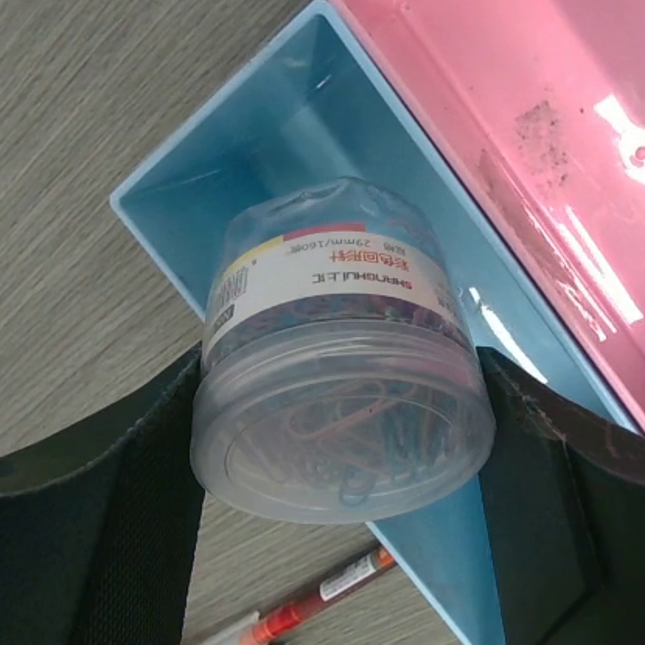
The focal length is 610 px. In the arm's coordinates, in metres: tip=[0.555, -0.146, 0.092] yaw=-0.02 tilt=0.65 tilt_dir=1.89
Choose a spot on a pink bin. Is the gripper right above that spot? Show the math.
Pink bin: pixel (631, 70)
Going straight down, the gripper lands at: (351, 350)
Gap right in the image ≈ 0.068 m
Gap up in the image ≈ 0.067 m
Image right, in the arm's axes = (cos(yaw), sin(yaw)) = (cos(-0.02), sin(-0.02)) = (1.000, -0.020)
Image up, in the arm's axes = (-sin(yaw), cos(yaw)) = (0.020, 1.000)
Move = gap right · image right + gap up · image up = 0.068 · (1.000, -0.020) + 0.067 · (0.020, 1.000) = (0.069, 0.066) m
New position = tip + move = (0.555, -0.146) + (0.069, 0.066) = (0.624, -0.080) m
Distance to move = √(0.069² + 0.066²) = 0.095 m
Lined up (within 0.02 m)? 0.095 ≥ 0.02, so no
